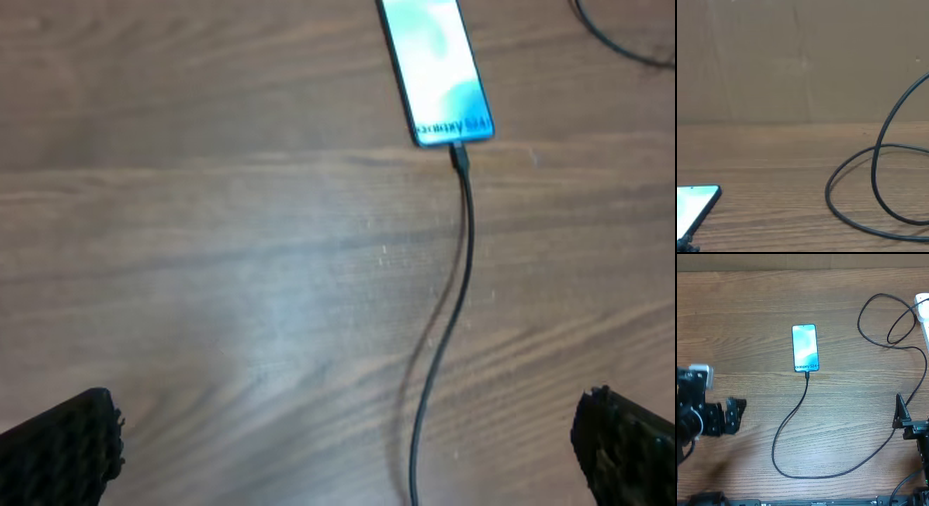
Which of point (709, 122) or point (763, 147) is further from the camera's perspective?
point (709, 122)

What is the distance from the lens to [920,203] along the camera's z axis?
393 mm

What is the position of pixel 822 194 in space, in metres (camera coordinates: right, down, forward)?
(0.026, 0.086, 0.447)

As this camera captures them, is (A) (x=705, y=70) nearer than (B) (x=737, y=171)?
No

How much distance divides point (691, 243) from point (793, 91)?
0.323 metres

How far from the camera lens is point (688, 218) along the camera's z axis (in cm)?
43.4

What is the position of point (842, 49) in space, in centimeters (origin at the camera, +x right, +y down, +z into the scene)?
(6.7, -12.7, 59.5)

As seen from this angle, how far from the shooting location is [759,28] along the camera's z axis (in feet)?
2.037

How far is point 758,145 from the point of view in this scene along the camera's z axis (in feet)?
2.007

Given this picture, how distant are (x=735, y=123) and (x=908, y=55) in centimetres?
35.0

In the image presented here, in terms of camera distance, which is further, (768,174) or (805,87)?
(805,87)

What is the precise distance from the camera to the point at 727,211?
451 millimetres

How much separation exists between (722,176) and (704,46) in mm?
251

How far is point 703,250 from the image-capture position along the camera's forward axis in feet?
1.286

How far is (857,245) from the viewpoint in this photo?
0.352 metres

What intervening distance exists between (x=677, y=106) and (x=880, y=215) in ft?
1.593

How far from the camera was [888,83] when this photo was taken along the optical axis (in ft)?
1.950

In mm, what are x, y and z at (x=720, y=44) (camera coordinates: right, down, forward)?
(-134, -138, 653)

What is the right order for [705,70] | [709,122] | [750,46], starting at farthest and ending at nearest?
[709,122] → [705,70] → [750,46]

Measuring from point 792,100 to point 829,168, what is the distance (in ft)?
0.640

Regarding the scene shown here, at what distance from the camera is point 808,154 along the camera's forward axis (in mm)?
554

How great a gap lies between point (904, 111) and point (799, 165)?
0.704ft

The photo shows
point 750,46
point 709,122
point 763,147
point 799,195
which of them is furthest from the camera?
point 709,122
